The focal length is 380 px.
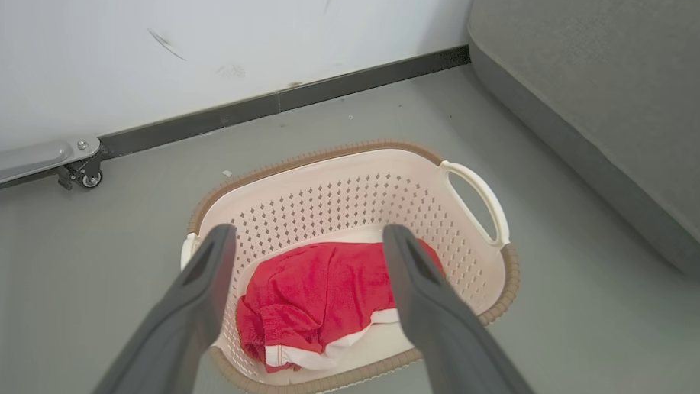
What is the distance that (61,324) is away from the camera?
1.443 ft

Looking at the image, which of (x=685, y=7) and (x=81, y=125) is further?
(x=81, y=125)

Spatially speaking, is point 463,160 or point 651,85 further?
point 463,160

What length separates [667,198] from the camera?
446mm

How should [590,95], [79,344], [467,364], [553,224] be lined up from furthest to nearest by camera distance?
[553,224]
[590,95]
[79,344]
[467,364]

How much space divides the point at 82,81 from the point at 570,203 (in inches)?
29.31

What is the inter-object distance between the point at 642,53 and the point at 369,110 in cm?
40.5

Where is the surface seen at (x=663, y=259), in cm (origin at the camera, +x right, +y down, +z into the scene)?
(43.3, 8.6, 54.3)

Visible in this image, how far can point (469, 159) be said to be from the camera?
2.109 feet

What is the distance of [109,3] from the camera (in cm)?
43.6

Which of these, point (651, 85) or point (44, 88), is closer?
point (651, 85)

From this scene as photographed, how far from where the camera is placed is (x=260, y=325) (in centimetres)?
38.8

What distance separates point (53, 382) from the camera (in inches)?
15.78

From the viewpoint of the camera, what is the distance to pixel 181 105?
59.6 centimetres

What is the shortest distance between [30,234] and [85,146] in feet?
0.510

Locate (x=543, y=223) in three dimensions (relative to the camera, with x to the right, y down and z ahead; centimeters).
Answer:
(28.1, 3.9, 57.2)

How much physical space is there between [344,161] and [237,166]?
254 millimetres

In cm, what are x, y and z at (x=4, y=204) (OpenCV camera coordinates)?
(-55.2, 1.3, 54.0)

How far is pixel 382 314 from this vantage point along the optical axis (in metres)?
0.447

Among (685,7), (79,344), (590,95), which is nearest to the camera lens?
(685,7)

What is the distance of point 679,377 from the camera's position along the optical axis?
45.0 centimetres

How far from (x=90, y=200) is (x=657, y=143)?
0.763 meters

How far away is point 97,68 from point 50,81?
65 millimetres
